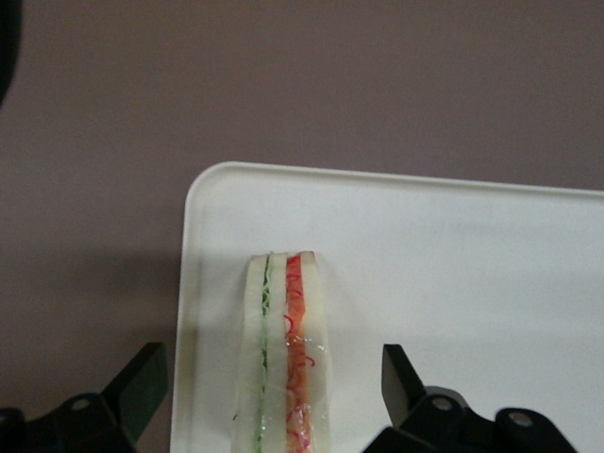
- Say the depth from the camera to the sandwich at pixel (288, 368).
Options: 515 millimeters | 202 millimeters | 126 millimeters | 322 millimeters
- 202 millimeters
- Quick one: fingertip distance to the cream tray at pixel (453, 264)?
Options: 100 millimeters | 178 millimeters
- 178 millimeters
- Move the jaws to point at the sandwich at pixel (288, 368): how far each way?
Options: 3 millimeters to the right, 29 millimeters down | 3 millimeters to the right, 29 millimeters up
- 3 millimeters to the right, 29 millimeters down
